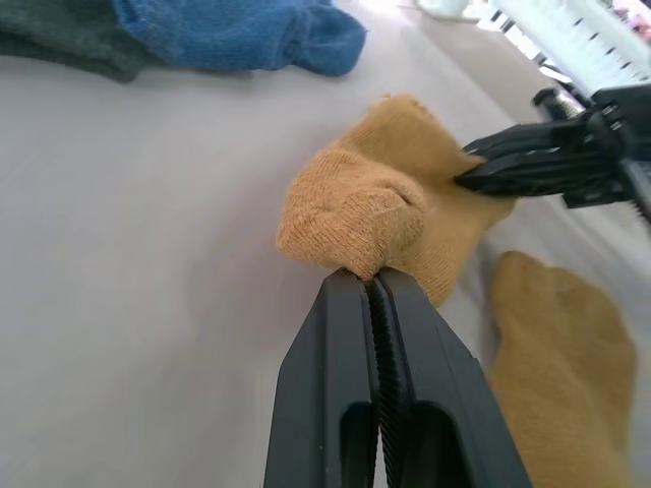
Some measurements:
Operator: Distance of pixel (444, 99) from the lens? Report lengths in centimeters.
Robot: 35.8 cm.
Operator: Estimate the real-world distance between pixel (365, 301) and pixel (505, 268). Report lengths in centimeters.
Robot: 16.9 cm.
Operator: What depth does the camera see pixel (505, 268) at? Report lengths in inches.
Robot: 8.7 in.
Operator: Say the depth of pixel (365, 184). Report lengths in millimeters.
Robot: 114 mm.
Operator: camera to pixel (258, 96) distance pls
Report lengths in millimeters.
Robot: 228 mm.
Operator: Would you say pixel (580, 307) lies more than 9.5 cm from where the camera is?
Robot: Yes.
